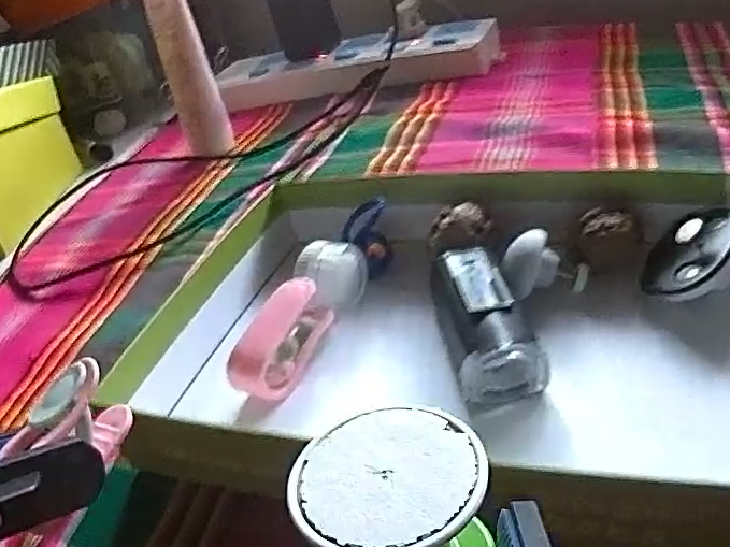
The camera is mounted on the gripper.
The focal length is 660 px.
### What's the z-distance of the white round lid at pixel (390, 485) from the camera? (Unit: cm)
10.7 cm.

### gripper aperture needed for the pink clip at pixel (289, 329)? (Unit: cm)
2.6 cm.

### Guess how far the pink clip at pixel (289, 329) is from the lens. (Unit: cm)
23.4 cm.

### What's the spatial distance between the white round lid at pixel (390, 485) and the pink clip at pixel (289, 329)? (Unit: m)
0.137 m.

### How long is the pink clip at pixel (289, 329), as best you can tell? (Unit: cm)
4.8 cm.

